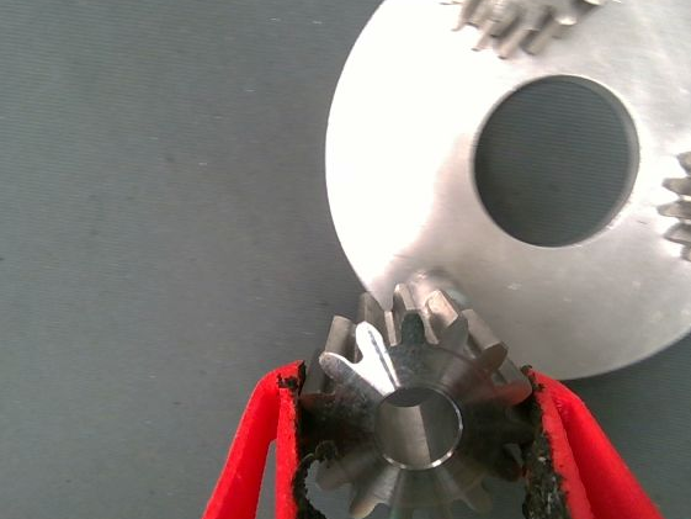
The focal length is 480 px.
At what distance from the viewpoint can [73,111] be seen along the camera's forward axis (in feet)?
0.53

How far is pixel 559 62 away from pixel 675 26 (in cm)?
3.5

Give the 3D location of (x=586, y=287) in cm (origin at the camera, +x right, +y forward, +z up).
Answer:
(7.9, 15.4, -0.9)

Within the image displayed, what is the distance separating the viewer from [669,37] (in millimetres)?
140

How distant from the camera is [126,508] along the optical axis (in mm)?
181

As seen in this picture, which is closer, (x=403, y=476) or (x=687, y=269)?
(x=403, y=476)

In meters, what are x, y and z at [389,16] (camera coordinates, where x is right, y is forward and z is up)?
(0.013, 0.145, 0.073)

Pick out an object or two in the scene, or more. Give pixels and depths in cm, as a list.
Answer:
- round steel plate (455, 211): 15.3 cm
- smaller gear (412, 417): 8.3 cm

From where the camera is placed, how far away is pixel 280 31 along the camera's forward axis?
0.499 feet

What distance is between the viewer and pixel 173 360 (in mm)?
171

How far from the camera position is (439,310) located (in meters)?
0.09

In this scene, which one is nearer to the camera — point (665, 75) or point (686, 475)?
point (665, 75)

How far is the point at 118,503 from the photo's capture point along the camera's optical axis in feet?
0.59

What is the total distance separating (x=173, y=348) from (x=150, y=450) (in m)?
0.04

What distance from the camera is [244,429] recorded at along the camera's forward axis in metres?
0.08

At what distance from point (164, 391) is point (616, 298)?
15.9cm

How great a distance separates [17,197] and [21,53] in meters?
0.05
